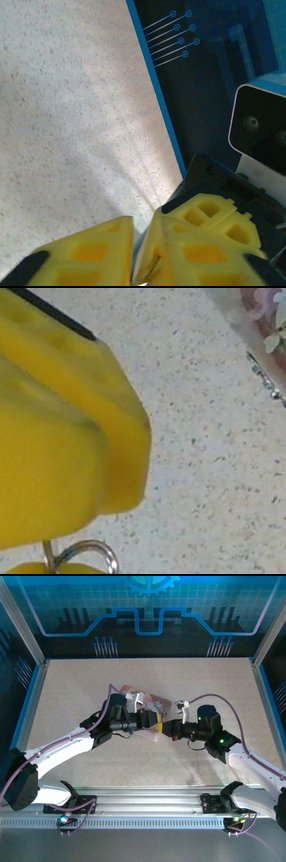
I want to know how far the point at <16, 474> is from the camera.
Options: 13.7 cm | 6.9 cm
6.9 cm
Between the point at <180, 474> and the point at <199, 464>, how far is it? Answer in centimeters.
1.5 cm.
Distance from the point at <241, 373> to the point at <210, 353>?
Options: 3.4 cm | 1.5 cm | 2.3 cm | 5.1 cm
3.4 cm
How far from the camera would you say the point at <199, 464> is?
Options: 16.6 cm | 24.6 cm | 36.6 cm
36.6 cm
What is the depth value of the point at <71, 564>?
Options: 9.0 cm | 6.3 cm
9.0 cm
